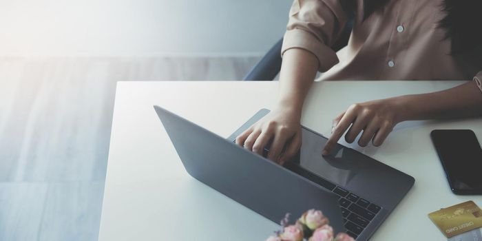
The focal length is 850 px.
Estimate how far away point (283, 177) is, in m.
1.029
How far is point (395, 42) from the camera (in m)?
1.439
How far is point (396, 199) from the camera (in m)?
1.188
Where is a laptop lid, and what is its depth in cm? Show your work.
Location: (246, 173)
Opposite edges: (154, 107), (344, 228)
Span in the image = sqrt((344 - 154)^2 + (228 - 107)^2) = 225 px
Real span: about 29.0 cm
Depth = focal length * real span / span in the image = 850 * 29.0 / 225 = 109.6 cm
